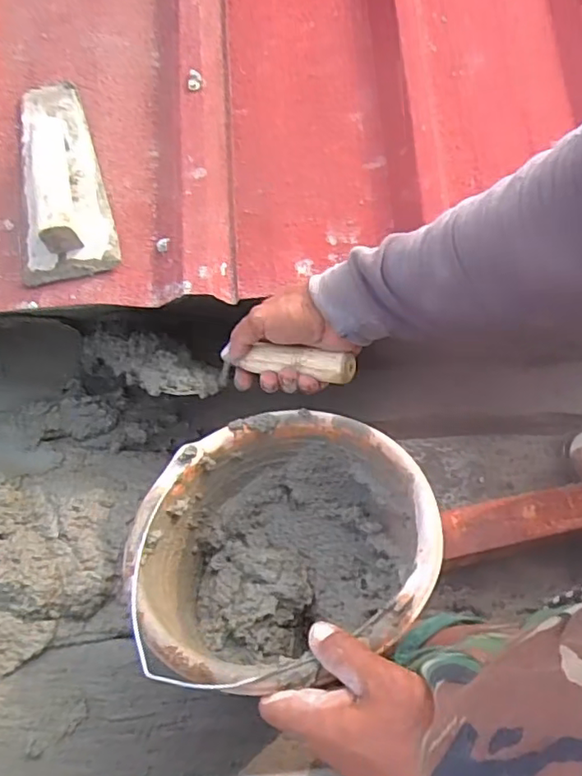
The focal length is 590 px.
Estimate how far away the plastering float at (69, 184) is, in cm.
58.9
